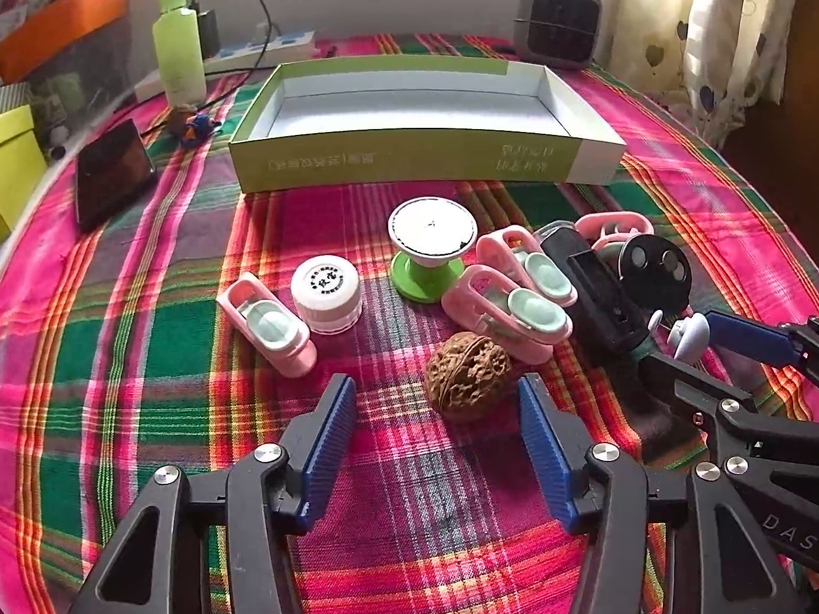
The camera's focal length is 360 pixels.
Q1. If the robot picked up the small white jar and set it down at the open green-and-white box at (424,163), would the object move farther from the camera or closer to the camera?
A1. Farther

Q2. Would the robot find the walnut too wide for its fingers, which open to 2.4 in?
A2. No

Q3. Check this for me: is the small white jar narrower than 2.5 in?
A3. Yes

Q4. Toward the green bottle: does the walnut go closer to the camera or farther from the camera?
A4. Farther

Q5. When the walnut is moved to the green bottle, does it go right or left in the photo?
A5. Left

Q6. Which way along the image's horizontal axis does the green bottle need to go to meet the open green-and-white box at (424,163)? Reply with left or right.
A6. Right

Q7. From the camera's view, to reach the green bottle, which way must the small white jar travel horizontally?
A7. Left

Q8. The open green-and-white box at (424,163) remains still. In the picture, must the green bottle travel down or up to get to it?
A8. Down

